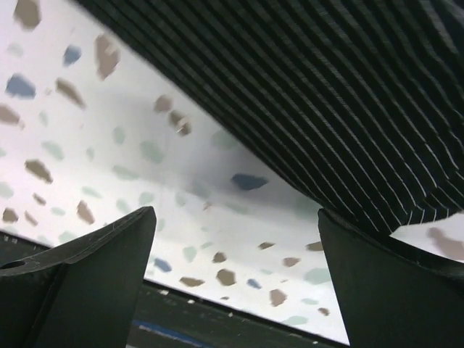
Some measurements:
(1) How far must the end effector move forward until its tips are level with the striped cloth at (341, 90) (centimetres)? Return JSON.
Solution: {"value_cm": 2.1}
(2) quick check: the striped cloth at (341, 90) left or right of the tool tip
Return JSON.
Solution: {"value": "right"}
